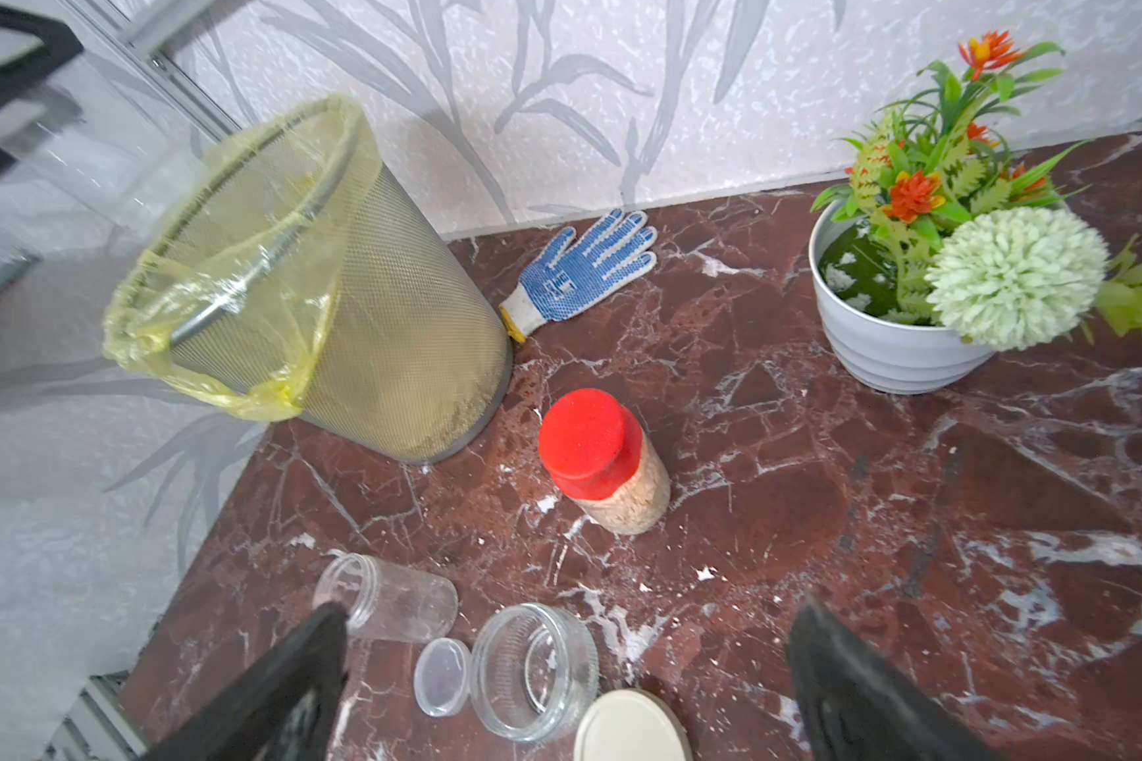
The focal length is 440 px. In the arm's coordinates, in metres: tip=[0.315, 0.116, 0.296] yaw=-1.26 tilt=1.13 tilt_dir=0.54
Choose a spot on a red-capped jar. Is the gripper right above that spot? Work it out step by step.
Red-capped jar: at (603, 463)
Going straight down, the gripper lands at: (744, 681)
Offset right in the image ~ -0.048 m
Offset up in the image ~ 0.106 m
Image right, in the arm's axes = (cos(yaw), sin(yaw)) = (cos(-1.26), sin(-1.26)) = (0.306, -0.952)
Image up, in the arm's axes = (-sin(yaw), cos(yaw)) = (0.952, 0.306)
Move = offset right * image right + offset up * image up = -0.048 * (0.306, -0.952) + 0.106 * (0.952, 0.306) = (0.086, 0.078) m
Target = tip + move = (0.315, 0.116) + (0.086, 0.078) = (0.401, 0.194) m
Length of the move = sqrt(0.086**2 + 0.078**2) = 0.116 m
Lined up (within 0.02 m)? 0.116 >= 0.02, so no
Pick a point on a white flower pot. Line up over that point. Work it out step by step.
White flower pot: at (906, 359)
Going straight down, the gripper lands at: (744, 681)
Offset right in the image ~ 0.145 m
Offset up in the image ~ 0.160 m
Image right, in the arm's axes = (cos(yaw), sin(yaw)) = (cos(-1.26), sin(-1.26)) = (0.306, -0.952)
Image up, in the arm's axes = (-sin(yaw), cos(yaw)) = (0.952, 0.306)
Move = offset right * image right + offset up * image up = 0.145 * (0.306, -0.952) + 0.160 * (0.952, 0.306) = (0.197, -0.089) m
Target = tip + move = (0.315, 0.116) + (0.197, -0.089) = (0.512, 0.027) m
Length of the move = sqrt(0.197**2 + (-0.089)**2) = 0.216 m
Lined up already (within 0.02 m)? 0.216 >= 0.02, so no
